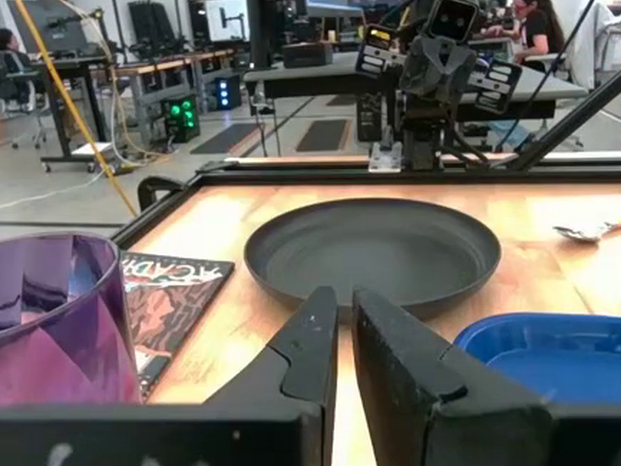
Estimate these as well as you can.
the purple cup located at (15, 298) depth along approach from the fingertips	9 cm
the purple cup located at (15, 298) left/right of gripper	left
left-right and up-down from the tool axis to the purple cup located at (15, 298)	left: 14 cm / down: 5 cm
